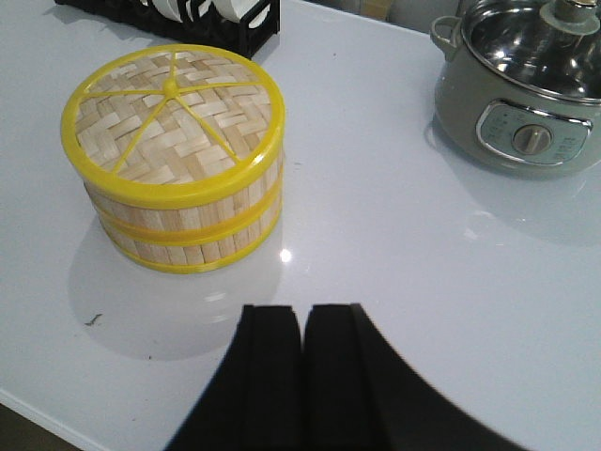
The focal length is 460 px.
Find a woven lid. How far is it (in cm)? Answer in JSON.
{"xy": [174, 126], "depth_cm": 43.8}
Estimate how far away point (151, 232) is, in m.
0.447
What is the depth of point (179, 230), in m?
0.448
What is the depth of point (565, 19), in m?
0.543
